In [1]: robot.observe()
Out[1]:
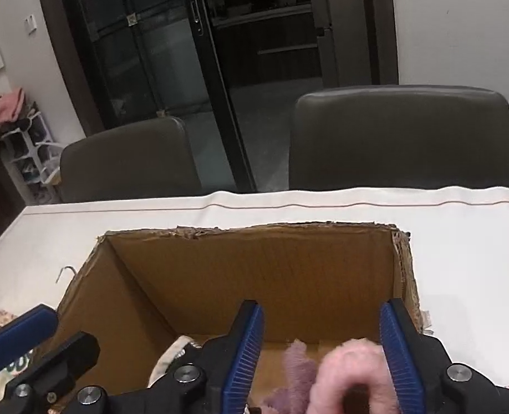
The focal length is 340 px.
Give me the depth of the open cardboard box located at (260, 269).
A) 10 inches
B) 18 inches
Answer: A
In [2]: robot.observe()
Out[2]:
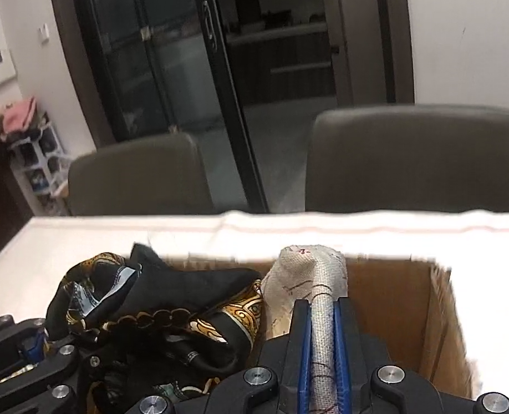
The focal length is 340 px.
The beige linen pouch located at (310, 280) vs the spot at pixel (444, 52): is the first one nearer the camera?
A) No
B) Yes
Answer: B
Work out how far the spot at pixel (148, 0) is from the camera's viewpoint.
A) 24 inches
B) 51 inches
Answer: B
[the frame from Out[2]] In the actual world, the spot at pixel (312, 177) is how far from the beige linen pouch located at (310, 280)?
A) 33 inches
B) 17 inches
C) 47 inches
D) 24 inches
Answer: B
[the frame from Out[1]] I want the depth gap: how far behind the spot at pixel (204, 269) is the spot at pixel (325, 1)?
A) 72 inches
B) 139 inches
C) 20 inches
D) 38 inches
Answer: D
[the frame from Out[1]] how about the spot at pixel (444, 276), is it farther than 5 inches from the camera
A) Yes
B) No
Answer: A
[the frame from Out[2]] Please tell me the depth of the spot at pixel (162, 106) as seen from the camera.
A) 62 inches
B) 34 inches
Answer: A
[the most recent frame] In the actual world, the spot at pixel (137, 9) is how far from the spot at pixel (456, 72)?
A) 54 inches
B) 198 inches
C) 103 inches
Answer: A
